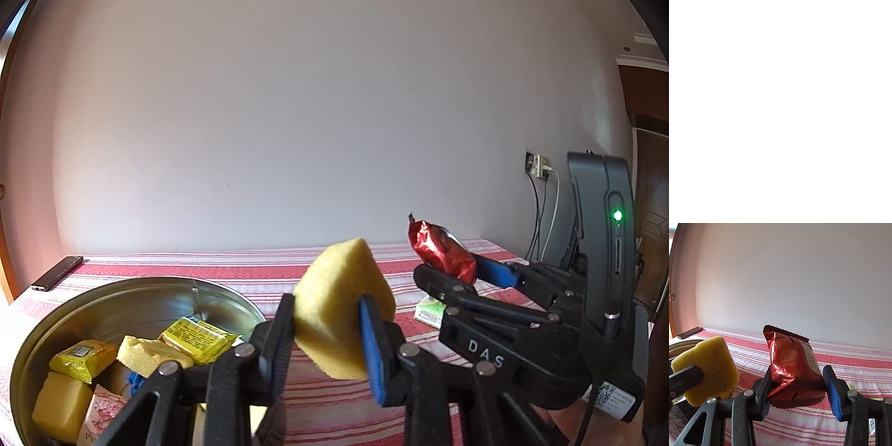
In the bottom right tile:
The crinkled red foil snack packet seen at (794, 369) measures four centimetres across.
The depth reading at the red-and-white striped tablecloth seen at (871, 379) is twenty-eight centimetres.
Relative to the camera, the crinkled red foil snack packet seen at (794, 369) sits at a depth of nine centimetres.
